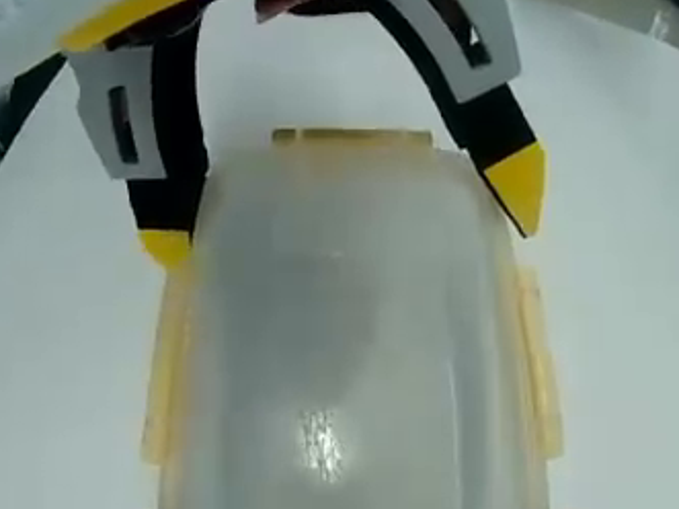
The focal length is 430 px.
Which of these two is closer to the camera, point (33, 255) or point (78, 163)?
point (33, 255)

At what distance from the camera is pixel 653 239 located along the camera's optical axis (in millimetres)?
237

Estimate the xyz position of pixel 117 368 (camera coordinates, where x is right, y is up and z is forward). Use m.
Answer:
(-0.109, -0.053, 0.187)

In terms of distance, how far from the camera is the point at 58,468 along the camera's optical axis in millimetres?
157

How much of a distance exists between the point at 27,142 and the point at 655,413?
0.479m

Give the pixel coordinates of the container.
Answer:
[343, 403]

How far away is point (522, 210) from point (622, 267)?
14.0 cm

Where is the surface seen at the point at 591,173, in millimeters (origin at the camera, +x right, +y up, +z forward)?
(176, 62, 265)

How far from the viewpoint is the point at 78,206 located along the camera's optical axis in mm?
244

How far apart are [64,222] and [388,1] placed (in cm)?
23.9

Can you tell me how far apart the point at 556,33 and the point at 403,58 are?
8.19 inches

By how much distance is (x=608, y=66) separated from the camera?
1.176 feet

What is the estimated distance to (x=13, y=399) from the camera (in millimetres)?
174

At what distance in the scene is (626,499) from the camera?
5.96 inches

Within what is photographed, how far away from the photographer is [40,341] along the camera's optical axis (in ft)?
0.633

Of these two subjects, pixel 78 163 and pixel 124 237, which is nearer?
pixel 124 237

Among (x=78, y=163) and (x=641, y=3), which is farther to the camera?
(x=641, y=3)

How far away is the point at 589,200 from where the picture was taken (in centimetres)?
25.1
